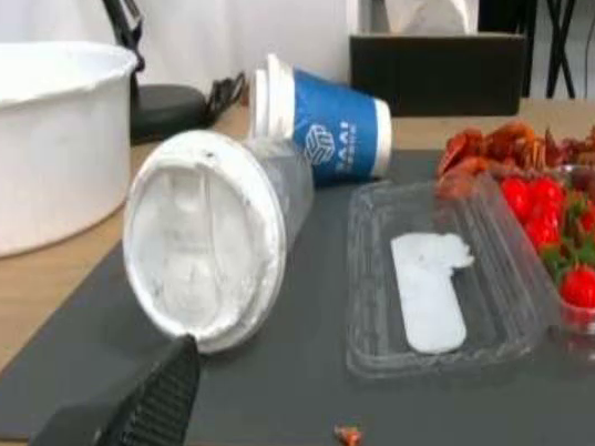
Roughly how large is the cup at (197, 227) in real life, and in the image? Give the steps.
Real span ≈ 8.5 cm
Edges: (126, 201), (285, 261)
Span in pixels = √((285 − 126)² + (261 − 201)²) = 170 px
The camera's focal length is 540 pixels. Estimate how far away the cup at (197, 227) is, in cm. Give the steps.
Depth = focal length × real span ÷ span in pixels = 540 × 8.5 ÷ 170 = 27.0 cm
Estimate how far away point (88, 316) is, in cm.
33.3
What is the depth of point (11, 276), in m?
0.38
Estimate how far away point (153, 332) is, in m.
0.32
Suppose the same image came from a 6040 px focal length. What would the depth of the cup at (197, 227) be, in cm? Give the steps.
Depth = focal length × real span ÷ span in pixels = 6040 × 8.5 ÷ 170 = 302.0 cm
